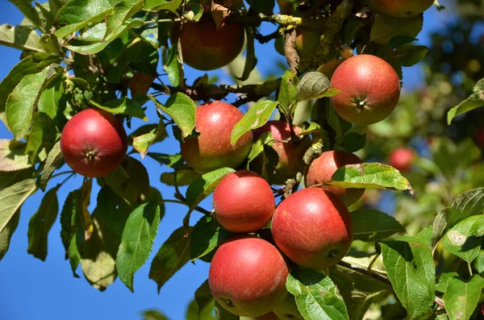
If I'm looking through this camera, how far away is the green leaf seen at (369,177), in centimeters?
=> 79.7 cm.
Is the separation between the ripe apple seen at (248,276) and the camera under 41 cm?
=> No.
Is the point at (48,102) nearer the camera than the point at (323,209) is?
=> No.
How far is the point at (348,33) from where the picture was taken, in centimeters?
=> The point at (348,33) sits about 90.7 cm away.
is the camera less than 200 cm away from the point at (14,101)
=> Yes.
